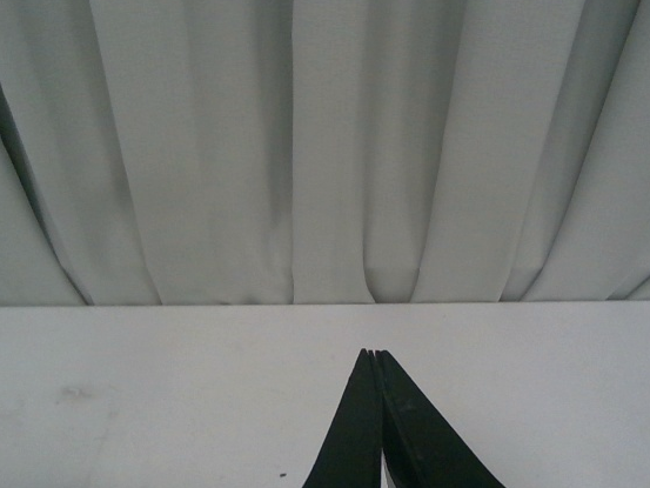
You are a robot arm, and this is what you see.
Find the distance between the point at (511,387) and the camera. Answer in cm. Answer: 42.0 cm.
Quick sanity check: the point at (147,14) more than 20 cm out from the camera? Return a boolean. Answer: True
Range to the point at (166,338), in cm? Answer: 47.3 cm.
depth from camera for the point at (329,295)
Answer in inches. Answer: 19.8 in.
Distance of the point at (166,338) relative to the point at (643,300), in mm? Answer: 525 mm.
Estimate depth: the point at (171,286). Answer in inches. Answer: 19.3 in.
